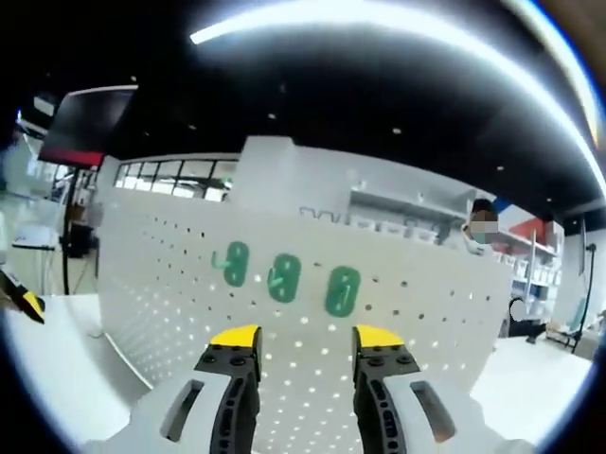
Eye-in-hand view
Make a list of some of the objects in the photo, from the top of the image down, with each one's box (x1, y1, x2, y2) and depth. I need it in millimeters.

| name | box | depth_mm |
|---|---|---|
| white shelf | [350, 188, 467, 225] | 2088 |
| white pegboard | [98, 189, 511, 454] | 208 |
| white storage bin | [350, 217, 377, 231] | 1975 |
| white storage bin | [380, 221, 407, 237] | 1928 |
| white storage bin | [413, 227, 437, 244] | 1796 |
| green plastic hook | [267, 268, 284, 288] | 178 |
| green plastic hook | [336, 285, 350, 310] | 164 |

